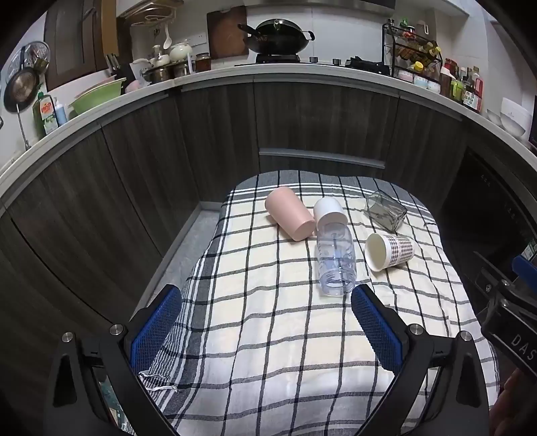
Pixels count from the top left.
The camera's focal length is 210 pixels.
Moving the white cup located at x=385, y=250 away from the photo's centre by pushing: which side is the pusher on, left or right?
left

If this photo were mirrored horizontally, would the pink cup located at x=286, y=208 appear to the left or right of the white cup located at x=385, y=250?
right

